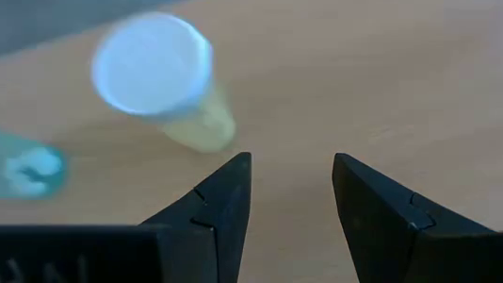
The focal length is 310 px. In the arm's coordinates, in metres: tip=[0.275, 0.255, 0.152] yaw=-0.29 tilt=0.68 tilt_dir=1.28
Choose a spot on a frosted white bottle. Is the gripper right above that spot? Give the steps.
Frosted white bottle: at (153, 59)
Where the gripper would land: (291, 175)
Offset right in the image ≈ -0.037 m
Offset up in the image ≈ 0.019 m
Image right, in the arm's axes = (cos(yaw), sin(yaw)) = (cos(-0.29), sin(-0.29)) = (0.958, -0.286)
Image up, in the arm's axes = (-sin(yaw), cos(yaw)) = (0.286, 0.958)
Move = offset right × image right + offset up × image up = -0.037 × (0.958, -0.286) + 0.019 × (0.286, 0.958) = (-0.030, 0.029) m
Target = tip + move = (0.275, 0.255) + (-0.030, 0.029) = (0.245, 0.284) m
Distance to move = √((-0.030)² + 0.029²) = 0.042 m
Lined up (within 0.02 m)? 0.042 ≥ 0.02, so no
